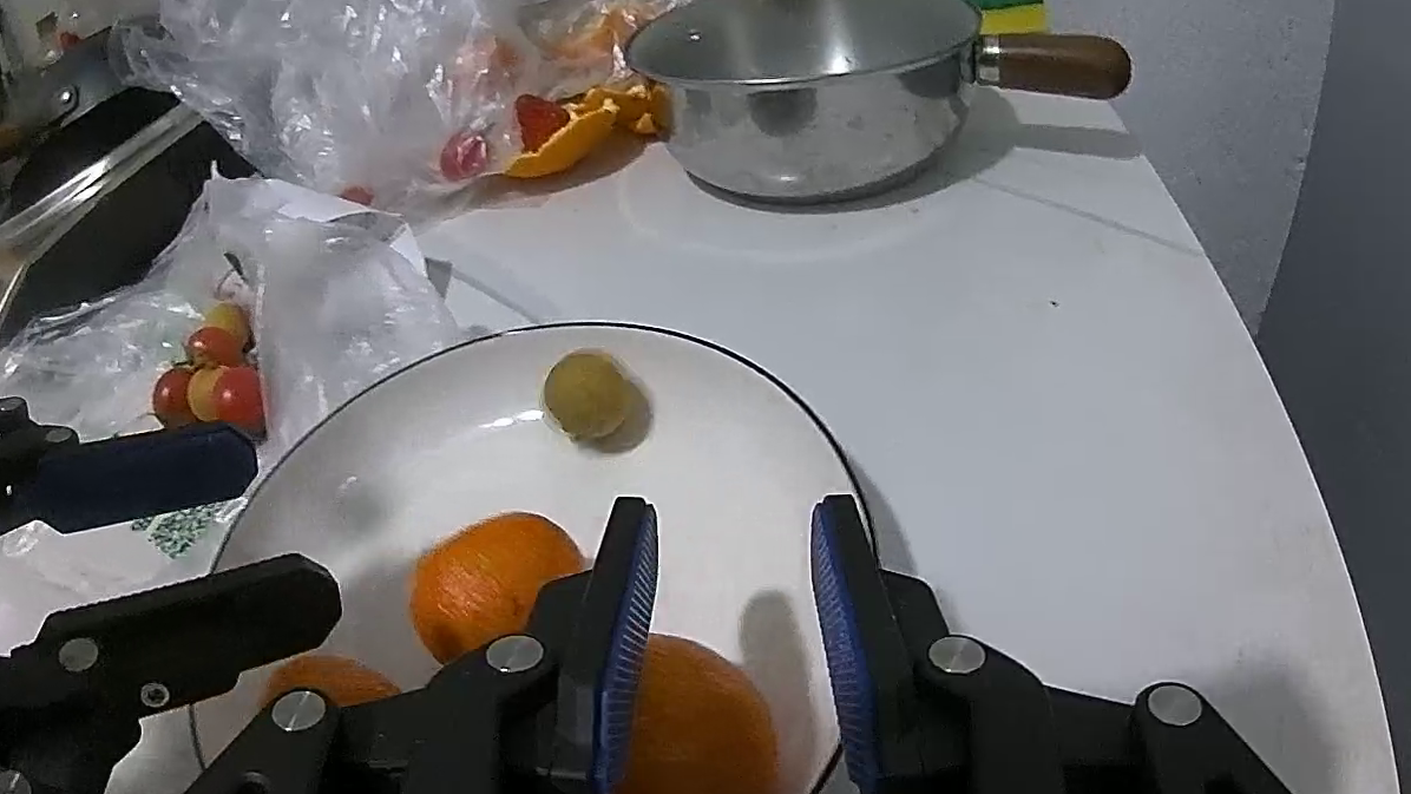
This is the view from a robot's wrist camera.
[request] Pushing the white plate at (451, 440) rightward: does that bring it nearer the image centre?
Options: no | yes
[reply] yes
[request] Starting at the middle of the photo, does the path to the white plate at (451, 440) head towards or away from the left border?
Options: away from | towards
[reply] towards
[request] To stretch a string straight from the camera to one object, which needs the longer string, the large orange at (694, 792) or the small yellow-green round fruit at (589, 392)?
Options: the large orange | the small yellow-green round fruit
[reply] the small yellow-green round fruit
